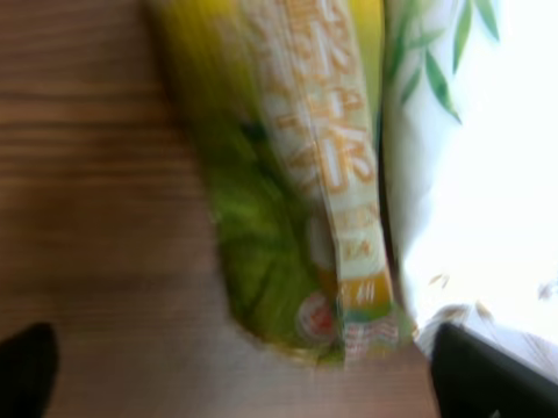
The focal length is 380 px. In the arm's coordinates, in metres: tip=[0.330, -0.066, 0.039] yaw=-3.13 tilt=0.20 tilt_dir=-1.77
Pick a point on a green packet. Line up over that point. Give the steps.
Green packet: at (273, 59)
Where the gripper would land: (230, 266)
Offset right in the image ≈ 0.008 m
Offset up in the image ≈ 0.067 m
Image right, in the arm's axes = (cos(yaw), sin(yaw)) = (cos(-3.13), sin(-3.13)) = (-1.000, -0.012)
Image up, in the arm's axes = (-sin(yaw), cos(yaw)) = (0.012, -1.000)
Move = offset right × image right + offset up × image up = 0.008 × (-1.000, -0.012) + 0.067 × (0.012, -1.000) = (-0.007, -0.067) m
Goal = tip + move = (0.330, -0.066) + (-0.007, -0.067) = (0.323, -0.133) m
Distance to move = √((-0.007)² + (-0.067)²) = 0.067 m
Lined up to begin with (within 0.02 m)? 0.067 ≥ 0.02, so no
